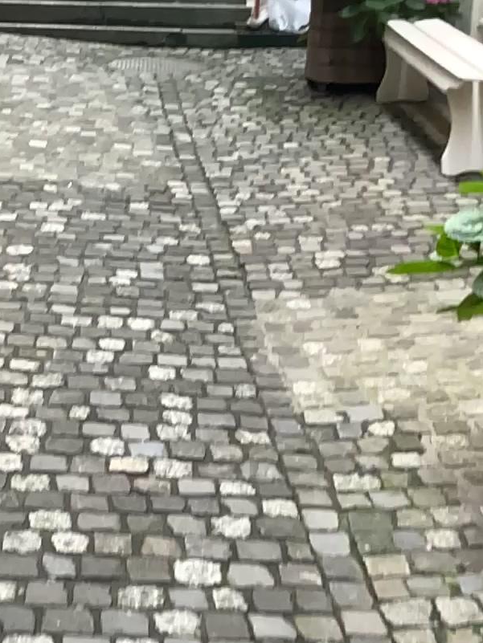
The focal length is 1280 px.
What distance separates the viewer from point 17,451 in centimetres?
323

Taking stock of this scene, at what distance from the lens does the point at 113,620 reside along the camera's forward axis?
2.53m

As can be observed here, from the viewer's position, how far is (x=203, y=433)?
11.3ft

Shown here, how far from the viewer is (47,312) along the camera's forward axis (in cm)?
419

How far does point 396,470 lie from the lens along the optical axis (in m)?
3.28

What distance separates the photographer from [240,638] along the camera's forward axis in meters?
2.52

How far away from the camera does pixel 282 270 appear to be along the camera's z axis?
4.76 m

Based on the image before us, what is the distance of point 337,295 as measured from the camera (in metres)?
4.53
